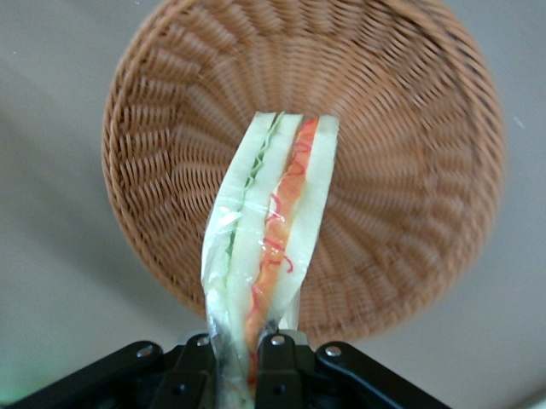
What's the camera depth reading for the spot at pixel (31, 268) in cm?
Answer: Approx. 38.1cm.
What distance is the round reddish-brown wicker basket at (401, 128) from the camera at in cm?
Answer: Approx. 25.7cm.
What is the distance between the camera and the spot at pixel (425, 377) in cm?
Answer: Approx. 34.8cm.
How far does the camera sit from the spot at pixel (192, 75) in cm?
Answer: Approx. 26.4cm.
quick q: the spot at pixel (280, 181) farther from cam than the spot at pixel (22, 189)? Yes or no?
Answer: No.
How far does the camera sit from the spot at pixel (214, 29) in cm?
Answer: Approx. 23.6cm.
